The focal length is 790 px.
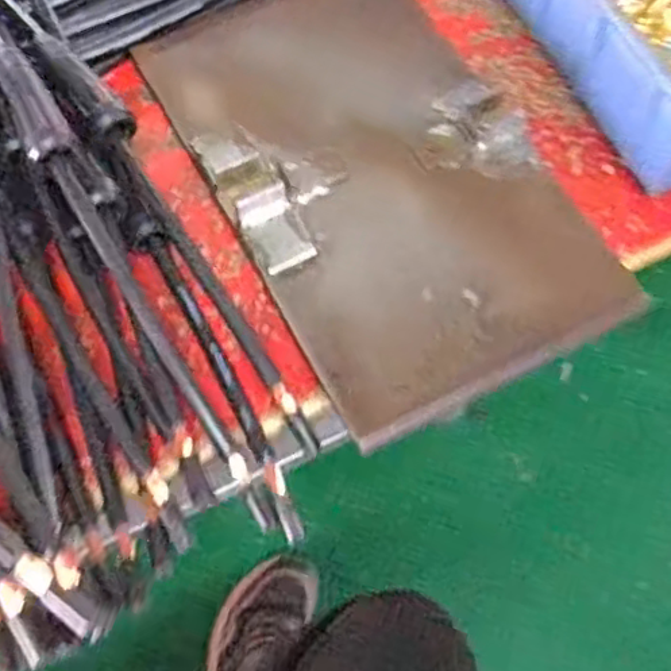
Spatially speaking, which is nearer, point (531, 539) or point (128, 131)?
point (128, 131)

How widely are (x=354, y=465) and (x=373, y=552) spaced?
0.414 ft

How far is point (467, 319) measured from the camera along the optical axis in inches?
16.16

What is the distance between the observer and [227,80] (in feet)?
1.59

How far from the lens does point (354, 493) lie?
116.6 cm

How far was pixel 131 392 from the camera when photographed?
40.1cm

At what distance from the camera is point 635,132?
1.415 feet

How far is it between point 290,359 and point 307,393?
0.067ft

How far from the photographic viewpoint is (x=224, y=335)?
0.42 meters

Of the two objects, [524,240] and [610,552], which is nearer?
[524,240]

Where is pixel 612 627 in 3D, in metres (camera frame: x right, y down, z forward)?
(0.363, 0.382, 1.063)

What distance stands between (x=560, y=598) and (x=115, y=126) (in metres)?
0.93

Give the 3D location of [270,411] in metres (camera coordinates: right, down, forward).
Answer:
(-0.033, 0.039, 0.409)

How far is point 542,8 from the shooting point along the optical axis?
48.3cm

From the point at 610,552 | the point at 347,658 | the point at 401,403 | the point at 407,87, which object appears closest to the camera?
the point at 401,403

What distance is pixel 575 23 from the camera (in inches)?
18.05

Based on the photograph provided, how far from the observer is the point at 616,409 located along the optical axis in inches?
46.01

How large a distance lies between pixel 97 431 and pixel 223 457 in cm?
6.3

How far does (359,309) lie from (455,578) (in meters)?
0.81

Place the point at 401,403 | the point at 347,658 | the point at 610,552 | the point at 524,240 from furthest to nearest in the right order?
1. the point at 610,552
2. the point at 347,658
3. the point at 524,240
4. the point at 401,403

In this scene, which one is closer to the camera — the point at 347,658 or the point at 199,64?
the point at 199,64

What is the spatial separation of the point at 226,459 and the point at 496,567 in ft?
2.71

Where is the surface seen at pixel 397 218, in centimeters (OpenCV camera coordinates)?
(3.4, -6.5, 43.7)
